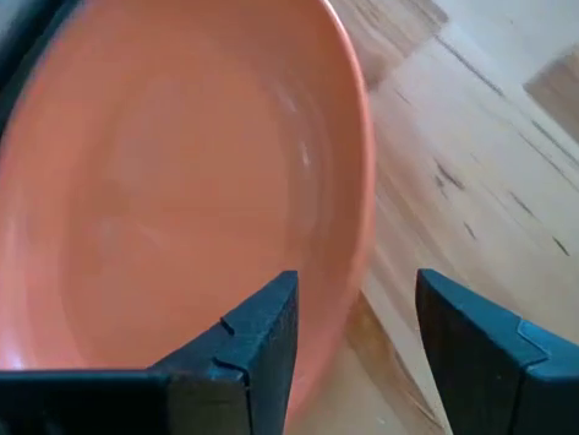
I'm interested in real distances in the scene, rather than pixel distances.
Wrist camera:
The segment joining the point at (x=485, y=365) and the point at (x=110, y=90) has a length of 0.238 m.
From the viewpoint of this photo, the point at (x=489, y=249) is 0.130 m away.
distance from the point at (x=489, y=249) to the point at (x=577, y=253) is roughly 0.026 m
